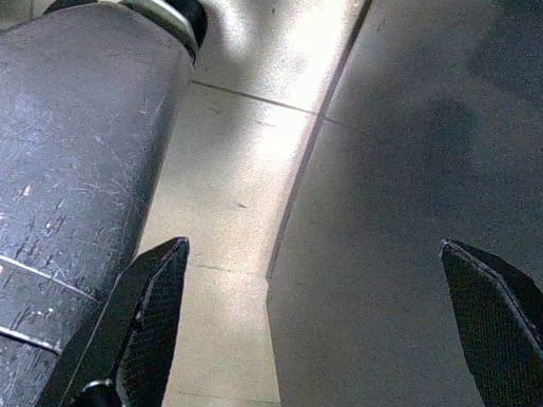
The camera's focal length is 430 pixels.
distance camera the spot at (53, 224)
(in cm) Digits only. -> 9.8
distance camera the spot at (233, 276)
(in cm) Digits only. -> 73.4
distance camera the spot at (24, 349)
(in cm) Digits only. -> 8.1
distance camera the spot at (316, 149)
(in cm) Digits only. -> 65.1
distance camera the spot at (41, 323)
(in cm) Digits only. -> 8.5
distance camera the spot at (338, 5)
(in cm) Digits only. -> 57.7
